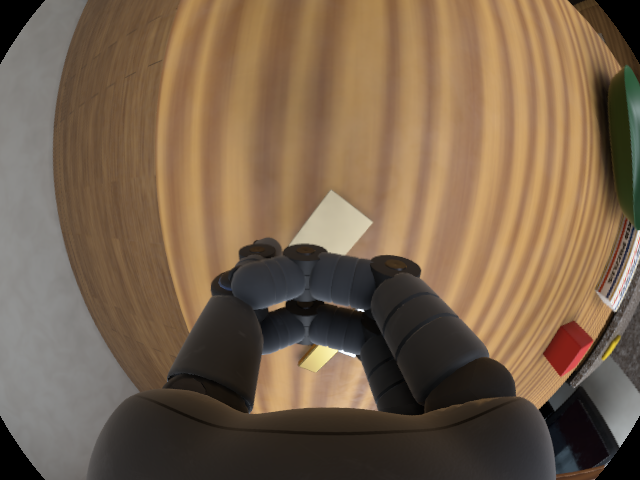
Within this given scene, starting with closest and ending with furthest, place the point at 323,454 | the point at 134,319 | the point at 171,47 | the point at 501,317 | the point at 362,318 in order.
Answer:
the point at 323,454, the point at 362,318, the point at 171,47, the point at 501,317, the point at 134,319

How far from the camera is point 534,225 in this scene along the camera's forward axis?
19.1 centimetres

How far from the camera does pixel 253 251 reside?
0.132 m

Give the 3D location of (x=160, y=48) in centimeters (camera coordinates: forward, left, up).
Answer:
(79.9, 109.1, 131.0)

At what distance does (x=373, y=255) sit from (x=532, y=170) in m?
0.233

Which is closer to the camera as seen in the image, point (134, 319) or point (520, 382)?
point (520, 382)

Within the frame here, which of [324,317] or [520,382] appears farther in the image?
[520,382]

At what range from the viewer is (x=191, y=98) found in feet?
0.547

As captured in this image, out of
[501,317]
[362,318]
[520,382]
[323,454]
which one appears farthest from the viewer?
[520,382]

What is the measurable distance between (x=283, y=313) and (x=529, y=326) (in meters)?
0.444

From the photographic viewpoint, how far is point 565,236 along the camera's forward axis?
0.190 meters

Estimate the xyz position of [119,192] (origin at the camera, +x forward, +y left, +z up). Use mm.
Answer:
(1160, 1535, 364)

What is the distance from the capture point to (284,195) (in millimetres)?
199

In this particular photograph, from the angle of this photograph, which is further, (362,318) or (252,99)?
(252,99)

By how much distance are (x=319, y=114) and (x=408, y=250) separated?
0.513 ft

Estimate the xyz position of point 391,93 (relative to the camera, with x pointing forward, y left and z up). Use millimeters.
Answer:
(161, -65, 133)

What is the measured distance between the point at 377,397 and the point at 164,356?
2.715 m

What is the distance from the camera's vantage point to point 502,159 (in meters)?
0.171

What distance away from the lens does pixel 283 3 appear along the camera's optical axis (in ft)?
0.420

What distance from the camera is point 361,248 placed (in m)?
0.213

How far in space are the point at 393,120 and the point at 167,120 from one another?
0.233 meters

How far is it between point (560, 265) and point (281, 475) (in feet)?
1.479

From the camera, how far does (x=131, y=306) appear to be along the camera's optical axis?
1.543 m
